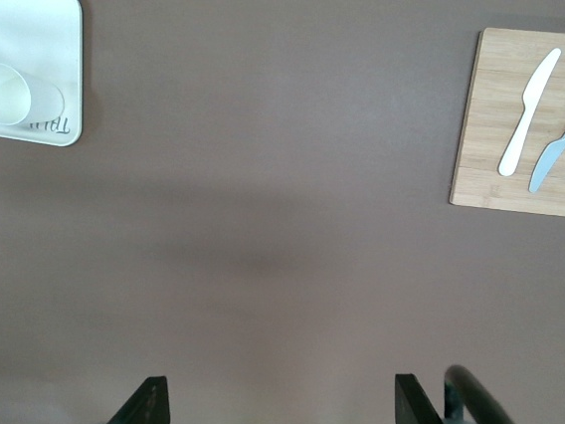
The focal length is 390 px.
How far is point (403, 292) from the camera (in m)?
0.617
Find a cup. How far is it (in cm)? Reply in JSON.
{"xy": [20, 99], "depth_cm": 56.3}
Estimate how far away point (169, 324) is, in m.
0.652
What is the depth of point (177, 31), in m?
0.541
